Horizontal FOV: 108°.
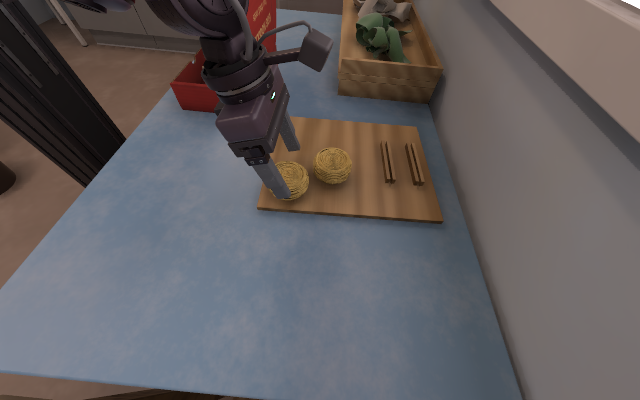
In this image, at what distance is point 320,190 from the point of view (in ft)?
1.297

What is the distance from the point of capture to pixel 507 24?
0.353 meters

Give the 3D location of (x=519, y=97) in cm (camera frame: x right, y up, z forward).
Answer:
(27.0, 13.9, 31.7)

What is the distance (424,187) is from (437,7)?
1.755ft

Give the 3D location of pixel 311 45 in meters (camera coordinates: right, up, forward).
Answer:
(-0.007, 0.132, 0.200)

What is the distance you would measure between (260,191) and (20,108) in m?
0.642

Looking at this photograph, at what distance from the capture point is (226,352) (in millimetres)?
266

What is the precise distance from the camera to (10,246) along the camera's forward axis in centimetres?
109.8

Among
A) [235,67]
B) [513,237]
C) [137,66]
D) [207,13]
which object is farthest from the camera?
[137,66]

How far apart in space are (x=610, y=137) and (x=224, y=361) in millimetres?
440

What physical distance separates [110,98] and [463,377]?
2525mm

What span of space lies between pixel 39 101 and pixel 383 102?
2.679 feet

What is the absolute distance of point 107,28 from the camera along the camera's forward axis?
2.091m

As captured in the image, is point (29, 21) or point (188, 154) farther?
point (29, 21)

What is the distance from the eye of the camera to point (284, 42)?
0.739m

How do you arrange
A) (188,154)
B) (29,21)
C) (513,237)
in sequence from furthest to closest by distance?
(29,21) > (188,154) > (513,237)

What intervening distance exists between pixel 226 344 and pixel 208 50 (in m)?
0.313

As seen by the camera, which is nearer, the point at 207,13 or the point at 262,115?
the point at 207,13

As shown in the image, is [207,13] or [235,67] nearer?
[207,13]

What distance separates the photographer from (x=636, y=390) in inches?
7.03

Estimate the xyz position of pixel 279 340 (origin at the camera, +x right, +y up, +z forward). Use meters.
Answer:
(-0.048, -0.165, 0.276)

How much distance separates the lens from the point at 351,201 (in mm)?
386

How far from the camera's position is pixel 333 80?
0.623 metres
